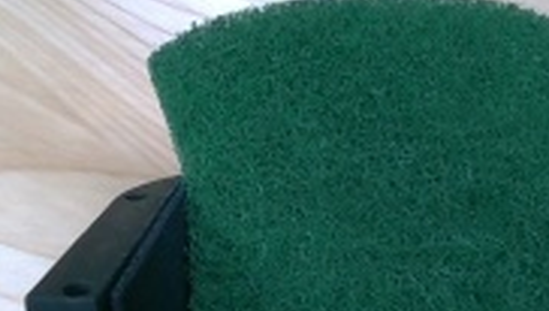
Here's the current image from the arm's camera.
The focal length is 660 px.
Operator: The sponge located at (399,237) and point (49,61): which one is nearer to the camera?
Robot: sponge located at (399,237)
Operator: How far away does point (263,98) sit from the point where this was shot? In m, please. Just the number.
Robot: 0.093
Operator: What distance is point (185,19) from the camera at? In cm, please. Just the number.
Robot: 15.5
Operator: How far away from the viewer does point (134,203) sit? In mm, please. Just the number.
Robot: 92
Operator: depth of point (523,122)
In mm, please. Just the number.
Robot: 88
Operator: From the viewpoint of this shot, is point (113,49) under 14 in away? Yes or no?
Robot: yes
